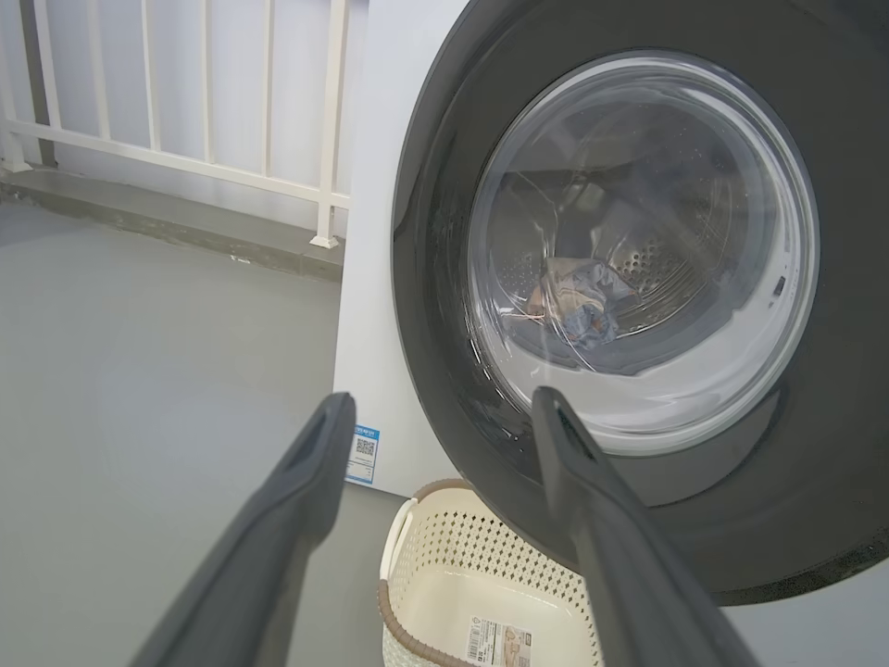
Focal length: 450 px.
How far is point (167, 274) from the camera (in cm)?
113.4
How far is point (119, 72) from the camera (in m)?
1.13
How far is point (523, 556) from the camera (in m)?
0.57
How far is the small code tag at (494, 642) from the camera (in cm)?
52.9
